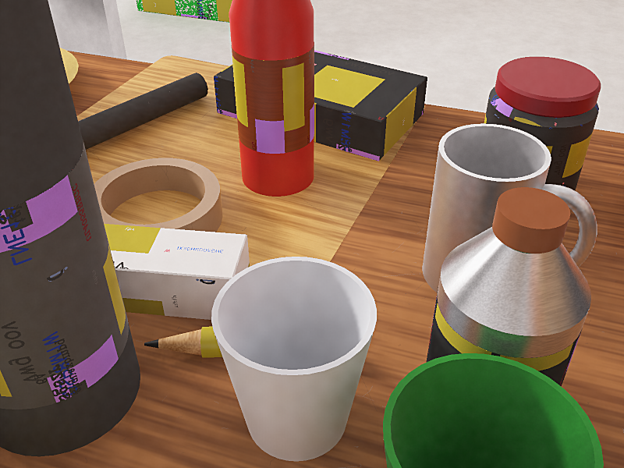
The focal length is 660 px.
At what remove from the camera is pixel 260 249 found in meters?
0.48

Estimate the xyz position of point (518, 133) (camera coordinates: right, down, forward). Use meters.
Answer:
(0.129, -0.063, 0.416)

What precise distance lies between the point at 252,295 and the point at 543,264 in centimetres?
14.4

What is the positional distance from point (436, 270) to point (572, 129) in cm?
14.0

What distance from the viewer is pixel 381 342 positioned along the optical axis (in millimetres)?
409

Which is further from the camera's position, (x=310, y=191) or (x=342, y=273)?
(x=310, y=191)

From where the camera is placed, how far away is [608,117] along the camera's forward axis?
2.24m

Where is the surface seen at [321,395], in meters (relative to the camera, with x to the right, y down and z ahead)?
(0.004, 0.073, 0.301)

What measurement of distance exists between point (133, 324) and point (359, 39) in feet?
8.27

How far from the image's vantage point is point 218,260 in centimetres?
41.1

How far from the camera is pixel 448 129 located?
0.61 metres

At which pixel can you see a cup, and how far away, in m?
[295,335], 0.367 m

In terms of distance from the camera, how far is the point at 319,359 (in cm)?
37.2

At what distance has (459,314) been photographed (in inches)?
11.64

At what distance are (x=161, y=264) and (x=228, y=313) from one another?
3.86 inches

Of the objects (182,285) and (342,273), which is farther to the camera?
(182,285)

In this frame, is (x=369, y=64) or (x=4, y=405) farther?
(x=369, y=64)

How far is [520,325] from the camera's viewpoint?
0.28 metres
